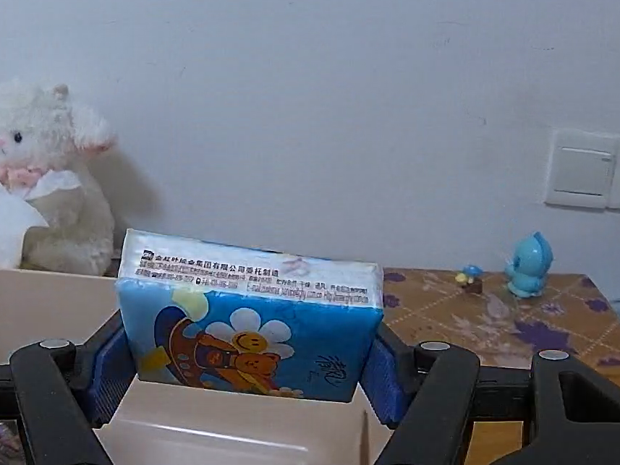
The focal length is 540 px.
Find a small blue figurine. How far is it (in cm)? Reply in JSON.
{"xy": [525, 272], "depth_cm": 53.0}
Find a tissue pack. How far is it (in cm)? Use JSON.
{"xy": [223, 317], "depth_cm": 10.9}
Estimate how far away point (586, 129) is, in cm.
53.3
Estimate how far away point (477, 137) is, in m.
0.56
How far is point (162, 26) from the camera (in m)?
0.57
